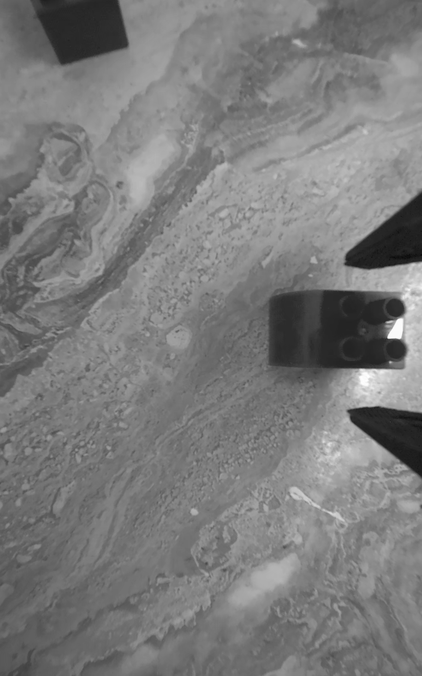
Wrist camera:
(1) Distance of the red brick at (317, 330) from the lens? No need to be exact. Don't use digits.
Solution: Nine centimetres.
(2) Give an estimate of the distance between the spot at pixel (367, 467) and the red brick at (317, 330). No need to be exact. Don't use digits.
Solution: Seven centimetres.
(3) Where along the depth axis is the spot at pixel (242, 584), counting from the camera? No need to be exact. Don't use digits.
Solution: Eleven centimetres.
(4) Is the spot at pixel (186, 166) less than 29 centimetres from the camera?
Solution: Yes.
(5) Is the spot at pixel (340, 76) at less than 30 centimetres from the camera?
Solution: Yes.
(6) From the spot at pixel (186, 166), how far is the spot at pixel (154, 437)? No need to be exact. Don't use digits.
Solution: Twelve centimetres.
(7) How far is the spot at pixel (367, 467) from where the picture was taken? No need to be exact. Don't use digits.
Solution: Eleven centimetres.
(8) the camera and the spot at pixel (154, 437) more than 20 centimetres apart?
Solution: No.
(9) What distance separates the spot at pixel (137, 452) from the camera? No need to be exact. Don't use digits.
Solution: Eleven centimetres.
